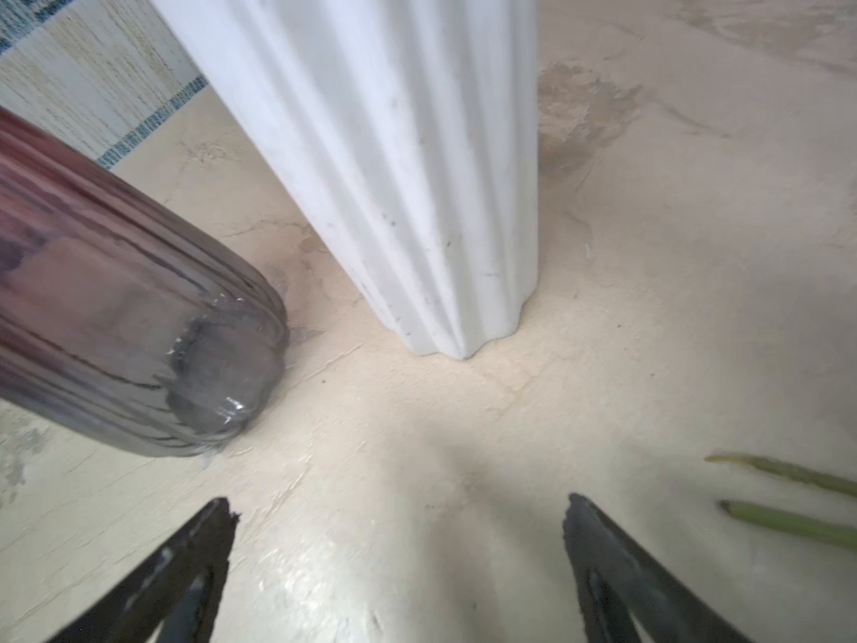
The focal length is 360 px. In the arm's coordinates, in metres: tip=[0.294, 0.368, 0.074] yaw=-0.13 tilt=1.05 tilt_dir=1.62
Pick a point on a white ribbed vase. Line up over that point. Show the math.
White ribbed vase: pixel (381, 97)
Going straight down, the gripper lands at: (440, 534)
Offset right in the picture ≈ 0.018 m (measured in the arm's xy plane; from this camera angle, the point appears left of the landing spot)
Offset up in the picture ≈ 0.072 m
Picture right, in the arm's axes = (cos(yaw), sin(yaw)) = (cos(-0.13), sin(-0.13)) = (0.992, -0.130)
Picture up, in the arm's axes = (-sin(yaw), cos(yaw)) = (0.130, 0.992)
Move = offset right × picture right + offset up × picture up = 0.018 × (0.992, -0.130) + 0.072 × (0.130, 0.992) = (0.027, 0.069) m
New position = tip + move = (0.294, 0.368) + (0.027, 0.069) = (0.321, 0.437) m
Distance to move = √(0.027² + 0.069²) = 0.074 m
Lined up before moving (within 0.02 m)? 0.074 ≥ 0.02, so no
